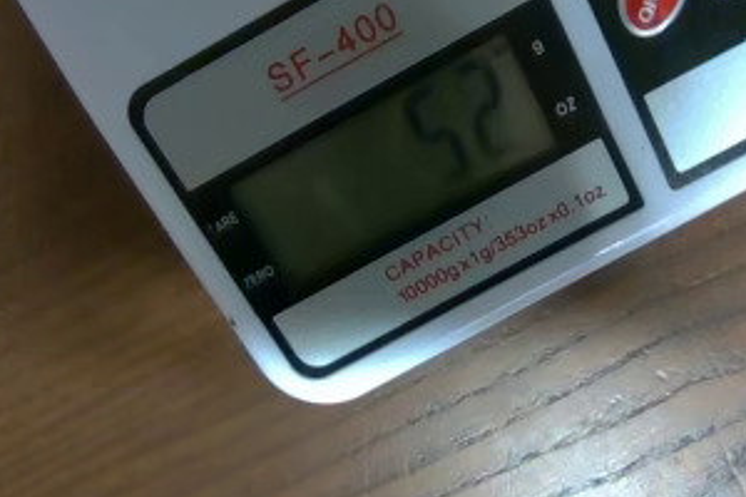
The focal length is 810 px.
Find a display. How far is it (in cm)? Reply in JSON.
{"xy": [359, 187], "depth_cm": 13.6}
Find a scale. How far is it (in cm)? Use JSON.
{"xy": [426, 100], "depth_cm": 13.2}
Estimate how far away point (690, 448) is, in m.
0.169
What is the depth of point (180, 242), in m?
0.136
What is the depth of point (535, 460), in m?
0.168
